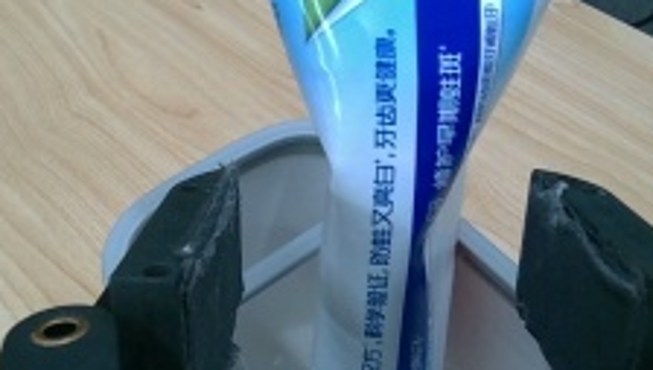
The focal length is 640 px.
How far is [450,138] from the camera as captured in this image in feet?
0.348

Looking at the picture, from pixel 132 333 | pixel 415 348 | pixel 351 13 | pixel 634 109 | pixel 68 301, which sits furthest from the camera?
pixel 634 109

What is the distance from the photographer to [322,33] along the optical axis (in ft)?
0.334

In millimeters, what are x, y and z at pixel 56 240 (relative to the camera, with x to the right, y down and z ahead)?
(-121, 25, 285)

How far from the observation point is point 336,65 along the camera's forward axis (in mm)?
102

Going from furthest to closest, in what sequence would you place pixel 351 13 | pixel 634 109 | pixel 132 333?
1. pixel 634 109
2. pixel 351 13
3. pixel 132 333

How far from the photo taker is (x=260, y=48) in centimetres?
36.8

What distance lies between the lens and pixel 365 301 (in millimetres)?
113

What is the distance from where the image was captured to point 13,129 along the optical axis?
328 mm

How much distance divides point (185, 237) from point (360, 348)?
0.164ft

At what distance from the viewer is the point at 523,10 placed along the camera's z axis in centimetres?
10.6

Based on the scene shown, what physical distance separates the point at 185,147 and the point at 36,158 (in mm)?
73

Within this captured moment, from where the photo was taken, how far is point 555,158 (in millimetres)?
316

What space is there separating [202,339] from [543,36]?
348 millimetres

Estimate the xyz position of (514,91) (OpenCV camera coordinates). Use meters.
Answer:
(0.103, -0.051, 0.346)

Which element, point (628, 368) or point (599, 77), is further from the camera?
point (599, 77)

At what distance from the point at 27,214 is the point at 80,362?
0.845 feet

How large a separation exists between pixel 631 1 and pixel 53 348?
170.5 cm

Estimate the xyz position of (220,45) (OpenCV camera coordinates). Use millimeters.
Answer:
(-62, -81, 369)

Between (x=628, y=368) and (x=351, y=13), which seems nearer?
(x=628, y=368)

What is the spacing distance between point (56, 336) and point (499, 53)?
0.079 m

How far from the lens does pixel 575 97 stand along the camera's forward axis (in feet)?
1.129
